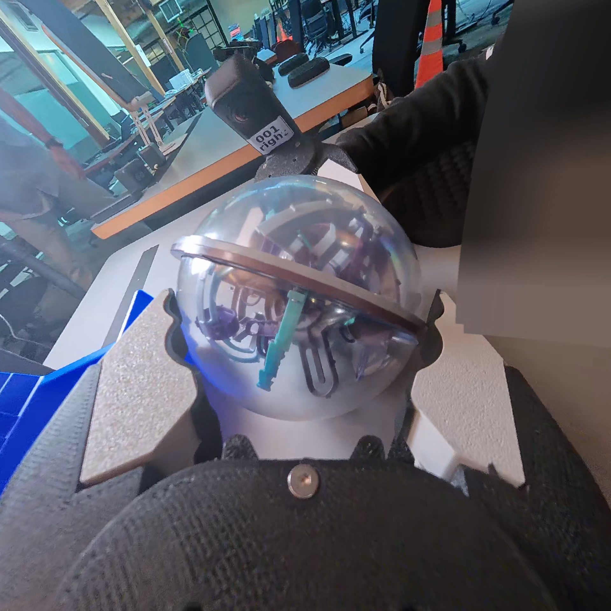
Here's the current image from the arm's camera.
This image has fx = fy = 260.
Prompt: How far does the black sleeve at (413, 138) lie from the point of view of this shot in millimeters?
Response: The black sleeve at (413, 138) sits about 317 millimeters away.

Prompt: How far does the surface at (407, 256) lie from the point of view of this shot in millimeters?
Response: The surface at (407, 256) sits about 132 millimeters away.

Prompt: How far does the maze ball at (297, 297) lie from the point of view of this shot in millimeters?
Response: The maze ball at (297, 297) sits about 99 millimeters away.

Prompt: How far does the surface at (475, 33) lie from the point of view of this shot in millimeters?
Response: The surface at (475, 33) sits about 2805 millimeters away.

